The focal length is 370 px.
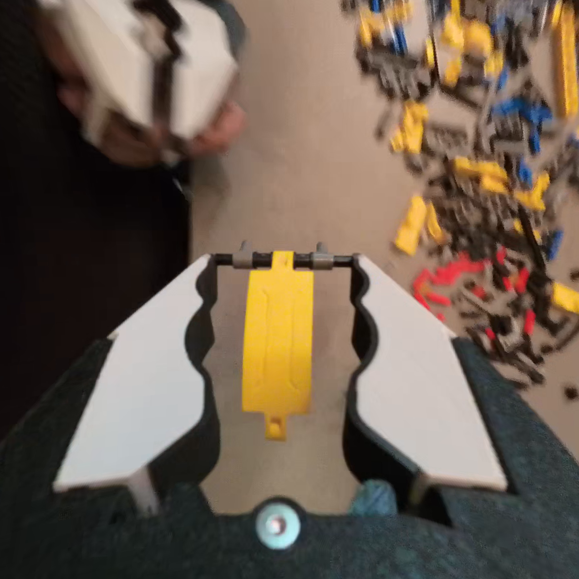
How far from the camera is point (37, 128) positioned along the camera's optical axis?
197 mm

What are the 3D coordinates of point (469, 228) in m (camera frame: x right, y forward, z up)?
(0.125, 0.256, 0.042)

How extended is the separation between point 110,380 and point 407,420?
0.208 ft

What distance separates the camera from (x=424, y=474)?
0.06 metres

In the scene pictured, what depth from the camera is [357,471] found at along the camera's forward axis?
77 millimetres

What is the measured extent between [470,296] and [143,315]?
22.9 centimetres

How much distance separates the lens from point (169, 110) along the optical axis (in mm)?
159

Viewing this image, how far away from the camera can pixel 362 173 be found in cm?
26.0

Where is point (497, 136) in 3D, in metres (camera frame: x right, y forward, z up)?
(0.144, 0.255, 0.105)

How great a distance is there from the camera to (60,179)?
210 mm

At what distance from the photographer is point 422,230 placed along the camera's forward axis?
257 millimetres

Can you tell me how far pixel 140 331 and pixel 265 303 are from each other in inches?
1.94

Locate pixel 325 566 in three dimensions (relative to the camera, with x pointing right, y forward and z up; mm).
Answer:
(5, 48, -36)

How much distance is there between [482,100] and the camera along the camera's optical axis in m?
0.26

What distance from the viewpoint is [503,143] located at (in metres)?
0.26
